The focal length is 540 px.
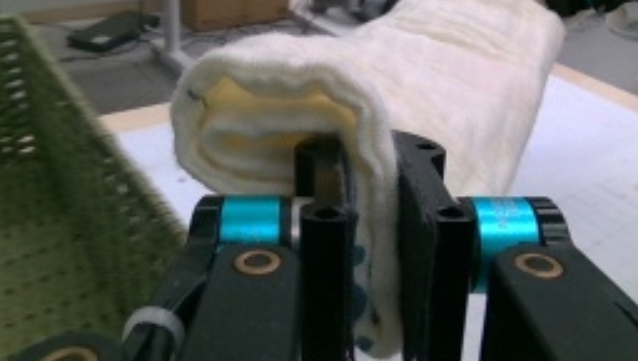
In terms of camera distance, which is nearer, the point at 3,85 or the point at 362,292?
the point at 362,292

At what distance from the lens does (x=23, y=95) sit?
395 millimetres

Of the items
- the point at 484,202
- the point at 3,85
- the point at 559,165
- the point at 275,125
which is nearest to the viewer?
the point at 484,202

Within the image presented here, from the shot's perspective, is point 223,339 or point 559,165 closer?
point 223,339

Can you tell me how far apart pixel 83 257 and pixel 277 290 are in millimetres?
312

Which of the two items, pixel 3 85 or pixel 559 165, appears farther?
pixel 559 165

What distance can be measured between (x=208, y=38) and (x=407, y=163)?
246.1 centimetres

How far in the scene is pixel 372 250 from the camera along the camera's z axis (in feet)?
0.317

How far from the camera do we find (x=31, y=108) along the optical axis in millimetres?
388

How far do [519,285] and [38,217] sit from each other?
36.8cm

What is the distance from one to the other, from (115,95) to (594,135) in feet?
5.501

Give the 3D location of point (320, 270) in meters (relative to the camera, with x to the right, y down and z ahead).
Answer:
(0.000, 0.013, 0.079)

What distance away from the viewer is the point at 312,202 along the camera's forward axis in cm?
8.2

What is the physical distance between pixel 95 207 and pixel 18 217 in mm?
109

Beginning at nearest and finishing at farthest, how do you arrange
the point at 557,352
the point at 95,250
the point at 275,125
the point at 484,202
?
1. the point at 557,352
2. the point at 484,202
3. the point at 275,125
4. the point at 95,250

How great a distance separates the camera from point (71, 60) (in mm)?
2091

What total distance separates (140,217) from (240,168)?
119 millimetres

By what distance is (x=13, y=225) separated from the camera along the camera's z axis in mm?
358

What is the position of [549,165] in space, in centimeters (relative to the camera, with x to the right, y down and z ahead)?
(21.6, -1.5, 50.8)

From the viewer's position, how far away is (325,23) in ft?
8.644

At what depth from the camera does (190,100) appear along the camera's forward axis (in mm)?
122

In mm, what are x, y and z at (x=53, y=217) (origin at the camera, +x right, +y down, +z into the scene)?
(-181, 25, 367)

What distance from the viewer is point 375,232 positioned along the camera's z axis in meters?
0.096
